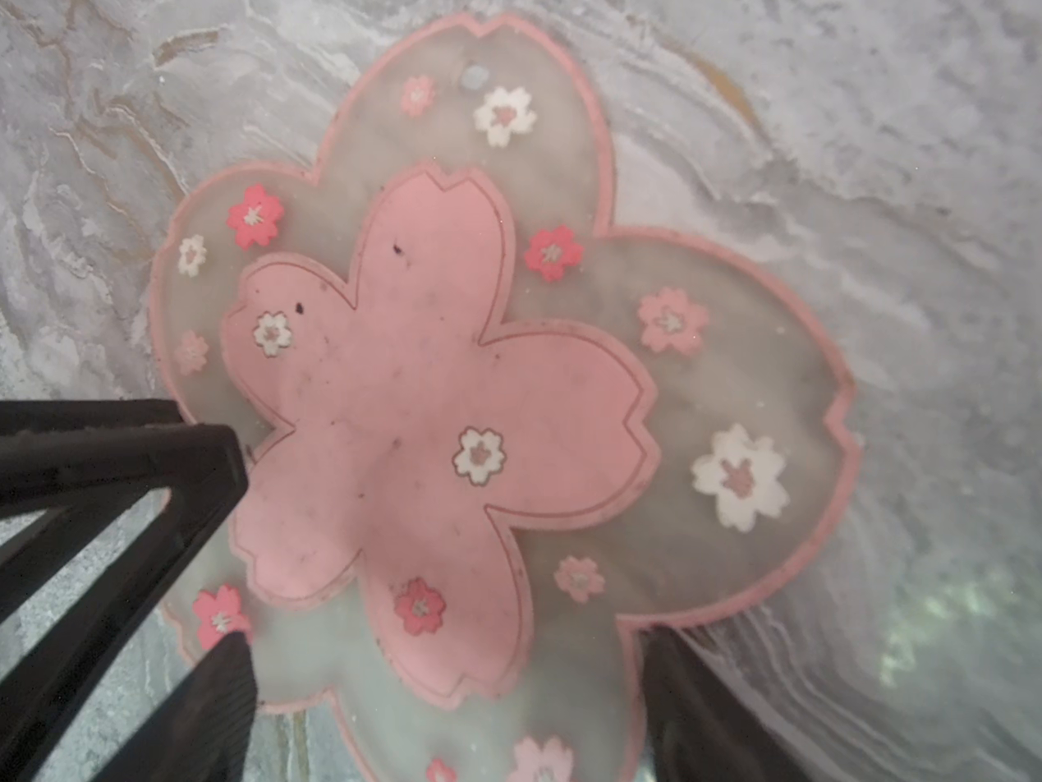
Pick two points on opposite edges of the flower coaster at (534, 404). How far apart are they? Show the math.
Actual size ≈ 14.8 cm
Edges: (181, 204), (721, 616)
Apparent size = √((721 − 181)² + (616 − 204)²) = 679 px
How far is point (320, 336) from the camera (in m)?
0.126
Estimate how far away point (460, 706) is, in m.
0.110
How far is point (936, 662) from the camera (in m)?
0.082
